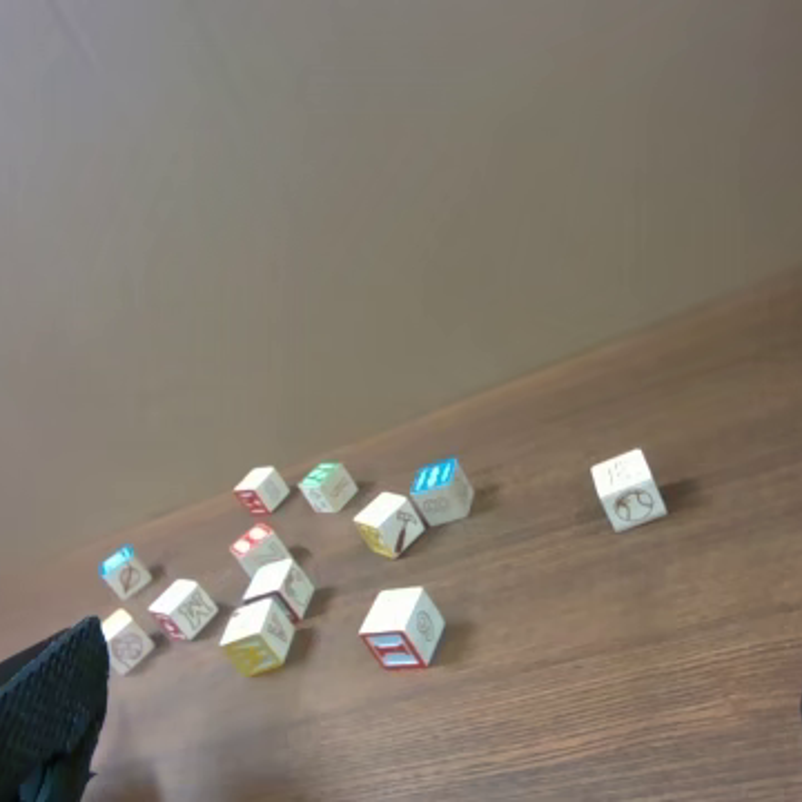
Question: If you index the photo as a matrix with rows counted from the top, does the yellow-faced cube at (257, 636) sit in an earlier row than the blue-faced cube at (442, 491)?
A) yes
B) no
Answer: B)

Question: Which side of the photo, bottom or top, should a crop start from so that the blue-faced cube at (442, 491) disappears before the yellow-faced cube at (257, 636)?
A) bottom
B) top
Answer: B)

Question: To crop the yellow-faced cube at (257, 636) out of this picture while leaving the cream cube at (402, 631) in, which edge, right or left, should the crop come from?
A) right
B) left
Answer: B)

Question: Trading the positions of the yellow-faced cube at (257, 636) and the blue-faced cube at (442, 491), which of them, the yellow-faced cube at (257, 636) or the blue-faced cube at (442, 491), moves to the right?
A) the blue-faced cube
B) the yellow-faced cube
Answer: B)

